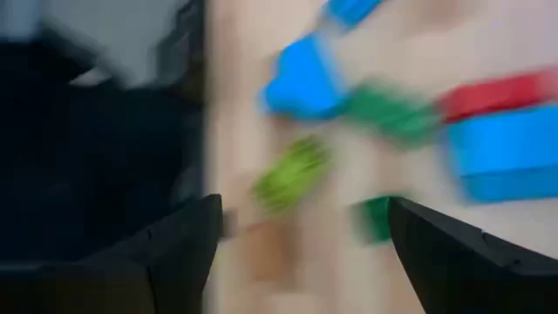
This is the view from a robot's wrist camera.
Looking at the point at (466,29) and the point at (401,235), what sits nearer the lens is the point at (401,235).
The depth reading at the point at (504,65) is 22 cm.
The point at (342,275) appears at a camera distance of 22 cm.
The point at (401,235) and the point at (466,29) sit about 22 cm from each other.
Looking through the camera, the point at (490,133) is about 18 cm away.
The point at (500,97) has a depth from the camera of 19 cm.
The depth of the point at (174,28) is 24 cm.
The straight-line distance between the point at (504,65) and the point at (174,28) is 27 cm.
